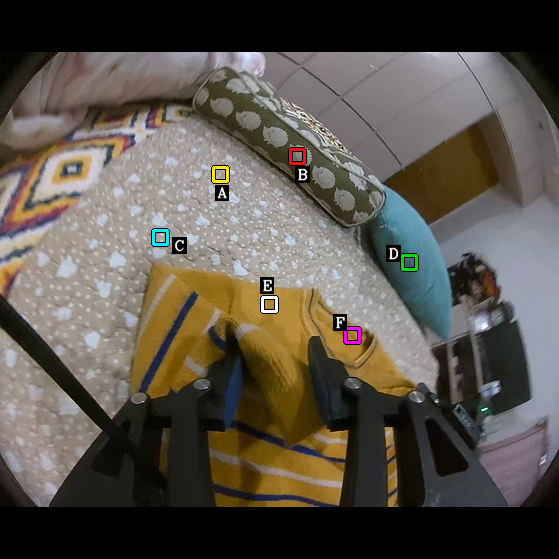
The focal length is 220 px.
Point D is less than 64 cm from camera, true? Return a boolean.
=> True
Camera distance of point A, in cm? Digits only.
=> 25.4
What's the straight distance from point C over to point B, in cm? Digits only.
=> 25.4
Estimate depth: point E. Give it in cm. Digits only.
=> 20.6
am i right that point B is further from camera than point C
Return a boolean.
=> True
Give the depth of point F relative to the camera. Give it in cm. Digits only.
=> 27.6
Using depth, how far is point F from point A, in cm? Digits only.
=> 28.2
